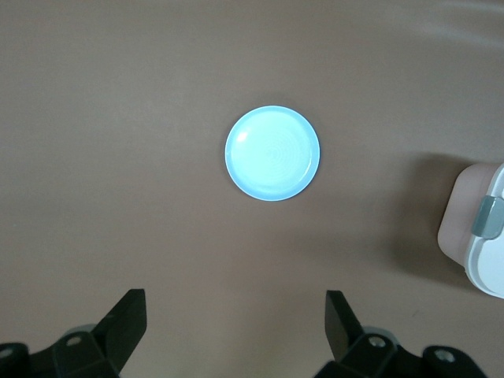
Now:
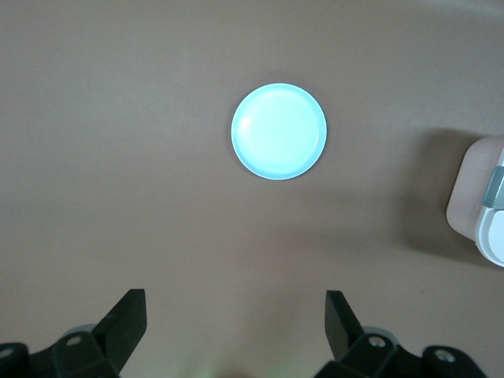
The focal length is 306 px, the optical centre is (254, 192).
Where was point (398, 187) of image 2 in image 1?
[390, 211]
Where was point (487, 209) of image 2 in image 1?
[476, 238]
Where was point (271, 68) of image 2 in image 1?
[266, 91]
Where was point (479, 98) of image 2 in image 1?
[470, 124]
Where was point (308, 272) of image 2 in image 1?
[299, 294]
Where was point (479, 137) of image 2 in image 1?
[471, 163]
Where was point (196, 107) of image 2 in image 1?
[191, 126]
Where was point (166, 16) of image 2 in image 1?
[164, 37]
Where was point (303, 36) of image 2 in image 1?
[298, 60]
